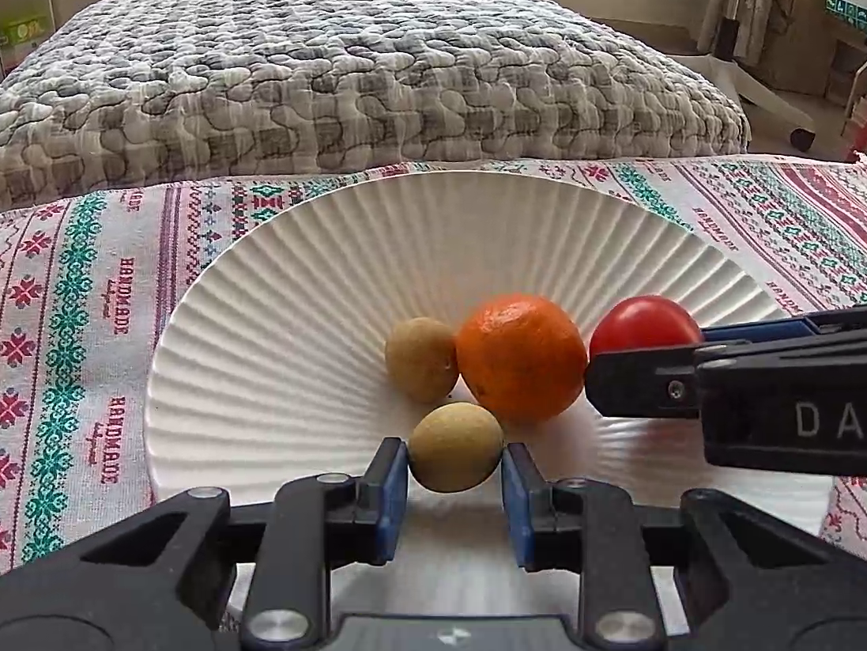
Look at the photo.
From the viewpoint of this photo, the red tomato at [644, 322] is 16.2 cm away.
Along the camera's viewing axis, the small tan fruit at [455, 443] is 15.0 cm out.
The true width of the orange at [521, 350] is 3.8 cm.
